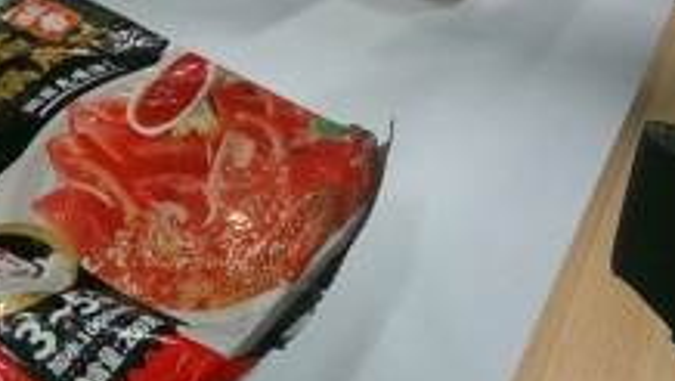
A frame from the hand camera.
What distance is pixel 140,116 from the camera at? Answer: The distance from the camera to pixel 140,116 is 21.5 centimetres.
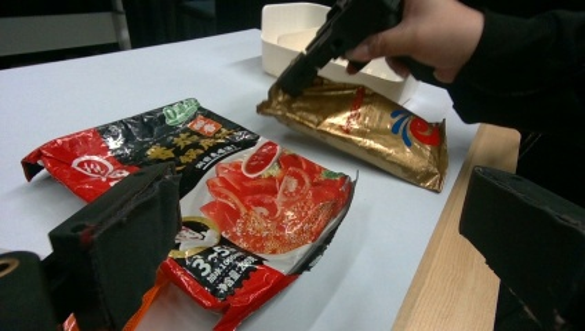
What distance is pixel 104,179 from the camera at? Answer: The distance from the camera to pixel 104,179 is 19.5 centimetres.
